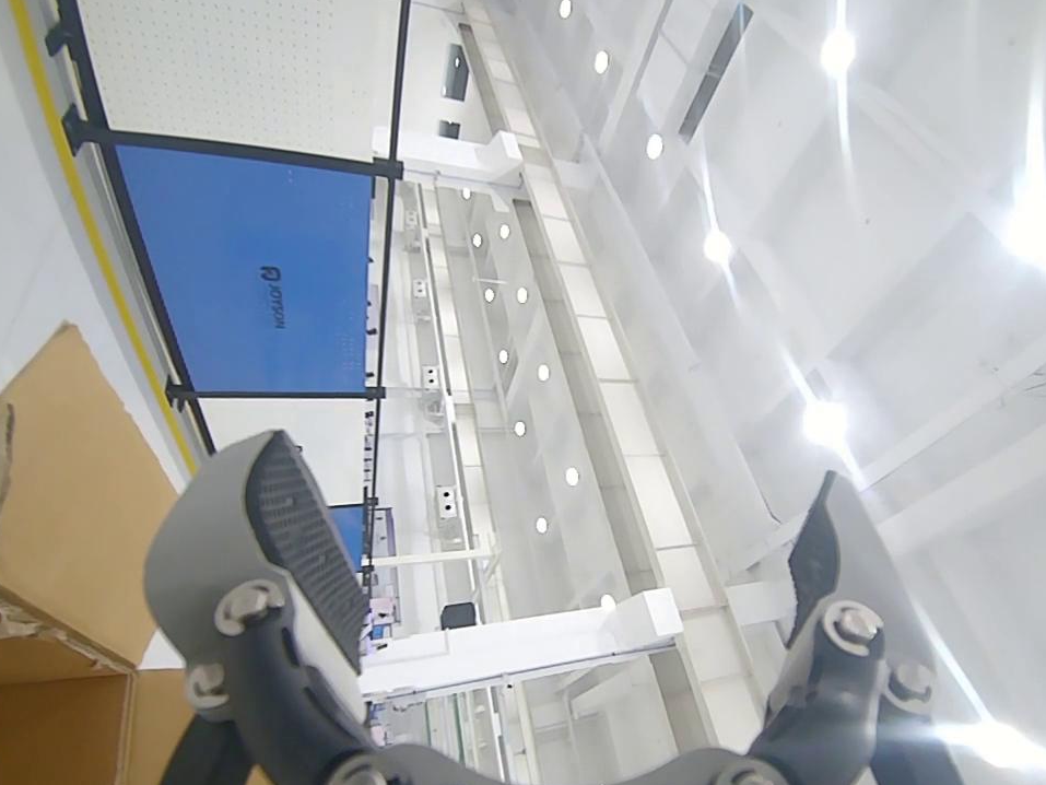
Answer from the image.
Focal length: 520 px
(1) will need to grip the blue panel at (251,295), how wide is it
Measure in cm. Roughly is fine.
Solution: Somewhere near 92 cm.
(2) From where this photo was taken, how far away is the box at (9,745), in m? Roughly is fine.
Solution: About 0.36 m.
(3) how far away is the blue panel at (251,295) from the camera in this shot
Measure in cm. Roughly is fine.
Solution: Its depth is about 239 cm.
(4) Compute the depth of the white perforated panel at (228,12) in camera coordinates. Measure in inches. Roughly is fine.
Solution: 62 in from the camera.
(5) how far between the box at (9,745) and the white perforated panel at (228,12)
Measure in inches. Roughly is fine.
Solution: Roughly 84 in in a straight line.
